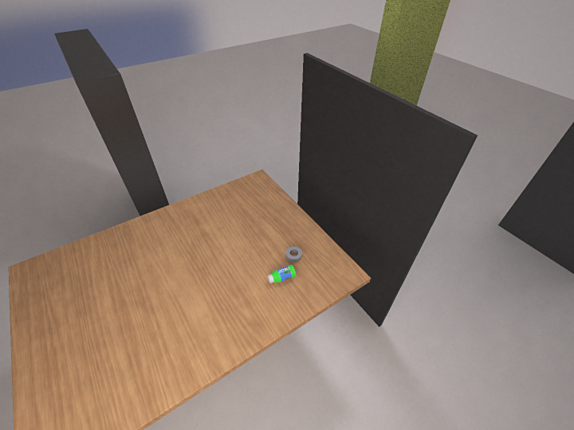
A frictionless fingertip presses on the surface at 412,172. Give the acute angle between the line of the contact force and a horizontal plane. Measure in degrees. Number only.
0
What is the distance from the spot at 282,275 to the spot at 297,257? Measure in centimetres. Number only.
10.9
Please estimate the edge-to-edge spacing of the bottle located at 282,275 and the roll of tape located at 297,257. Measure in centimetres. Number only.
3.2
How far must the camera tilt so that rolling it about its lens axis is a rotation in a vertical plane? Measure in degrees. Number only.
45
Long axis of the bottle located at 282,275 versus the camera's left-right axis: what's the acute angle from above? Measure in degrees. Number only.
24
